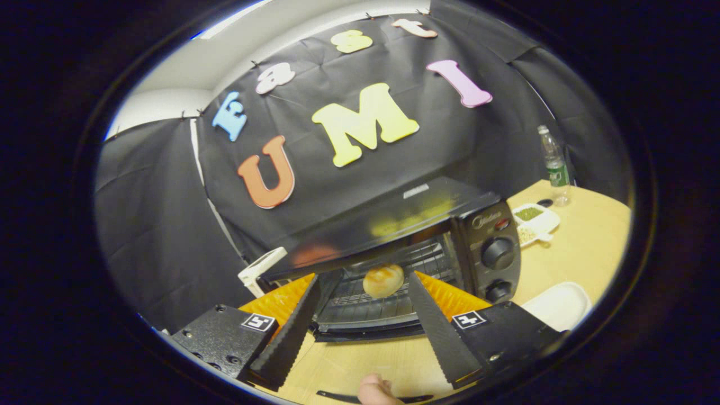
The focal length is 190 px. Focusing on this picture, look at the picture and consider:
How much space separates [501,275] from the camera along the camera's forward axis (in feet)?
0.485

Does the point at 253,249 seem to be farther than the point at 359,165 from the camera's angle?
Yes

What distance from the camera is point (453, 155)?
21.57 inches

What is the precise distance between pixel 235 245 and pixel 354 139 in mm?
901

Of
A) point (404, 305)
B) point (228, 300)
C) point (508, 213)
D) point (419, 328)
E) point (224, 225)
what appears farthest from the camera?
point (224, 225)

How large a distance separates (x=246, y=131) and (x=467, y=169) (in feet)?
3.326

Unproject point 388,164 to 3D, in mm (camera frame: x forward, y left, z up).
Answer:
(617, -99, 168)

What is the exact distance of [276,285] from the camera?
0.211 metres

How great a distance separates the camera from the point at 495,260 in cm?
13.2

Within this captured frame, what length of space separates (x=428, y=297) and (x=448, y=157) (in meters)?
0.588

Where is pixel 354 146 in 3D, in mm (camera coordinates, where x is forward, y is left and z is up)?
(641, 27, 255)

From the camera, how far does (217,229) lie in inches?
28.61

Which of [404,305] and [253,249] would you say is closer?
[404,305]

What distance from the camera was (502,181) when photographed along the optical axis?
0.513 m

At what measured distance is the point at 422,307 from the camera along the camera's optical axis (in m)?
0.099

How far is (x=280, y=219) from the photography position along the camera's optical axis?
0.751 metres

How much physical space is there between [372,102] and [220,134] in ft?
2.882

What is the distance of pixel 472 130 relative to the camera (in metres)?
0.509

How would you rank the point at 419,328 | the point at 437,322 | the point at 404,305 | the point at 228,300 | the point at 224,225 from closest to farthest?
1. the point at 437,322
2. the point at 419,328
3. the point at 404,305
4. the point at 228,300
5. the point at 224,225

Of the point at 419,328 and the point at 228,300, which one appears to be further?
the point at 228,300

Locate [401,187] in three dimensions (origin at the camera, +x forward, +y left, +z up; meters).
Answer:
(0.615, -0.142, 0.075)

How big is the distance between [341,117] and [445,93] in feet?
1.433

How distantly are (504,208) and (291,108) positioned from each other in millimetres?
855
